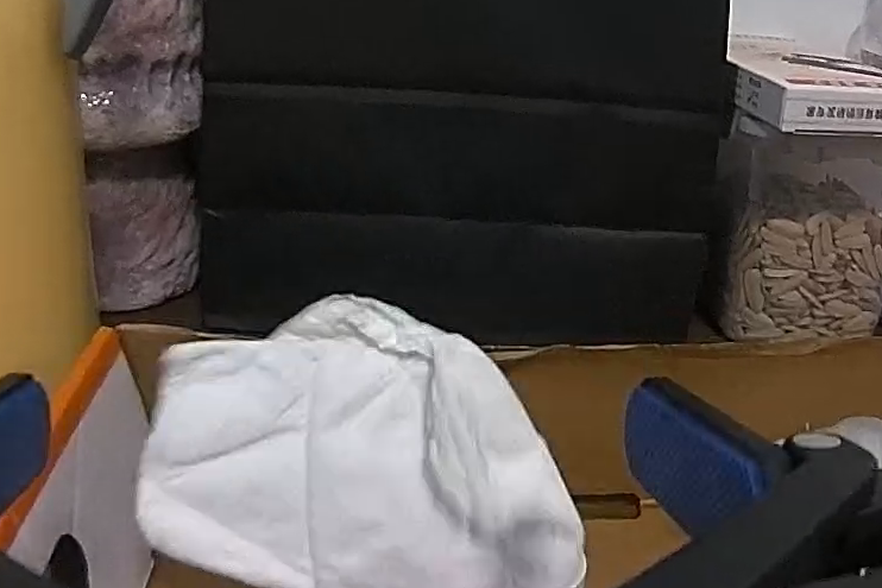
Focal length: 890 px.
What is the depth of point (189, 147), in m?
0.463
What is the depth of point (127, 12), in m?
0.417
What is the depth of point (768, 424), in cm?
29.6
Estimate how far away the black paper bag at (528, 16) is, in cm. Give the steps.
Actual span ≈ 25.5 cm
Opposite edges: (204, 0), (728, 27)
Span in pixels = √((728 - 204)² + (27 - 0)²) = 525 px
Depth = focal length × actual span / span in pixels = 890 × 25.5 / 525 = 43.2 cm
